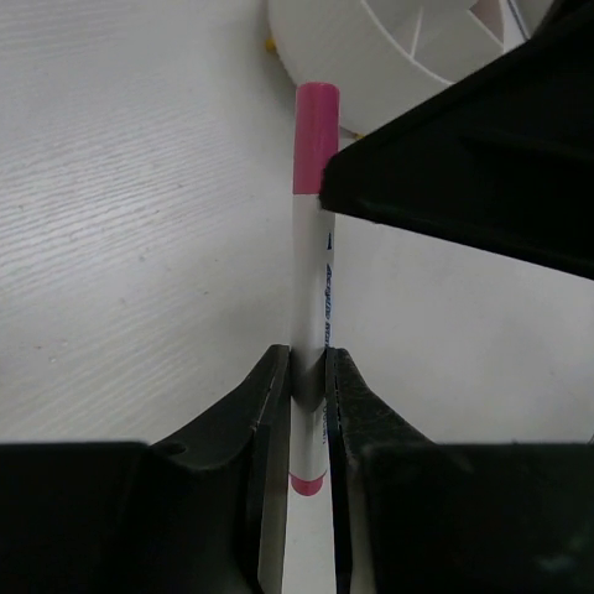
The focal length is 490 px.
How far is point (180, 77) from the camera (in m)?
0.287
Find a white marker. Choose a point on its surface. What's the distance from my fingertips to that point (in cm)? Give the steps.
Where the fingertips would meet: at (309, 356), depth ~ 14.9 cm
White marker: at (316, 98), depth ~ 13.1 cm
Ahead = object depth - fingertip depth = 13.1 - 14.9 = -1.8 cm
Right of the fingertips ~ 0.2 cm
Down from the fingertips ~ -7.2 cm
Distance = sqrt(ahead**2 + right**2 + down**2) = sqrt((-1.8)**2 + 0.2**2 + (-7.2)**2) = 7.4 cm
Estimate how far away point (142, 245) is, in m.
0.258
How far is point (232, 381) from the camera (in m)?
0.273
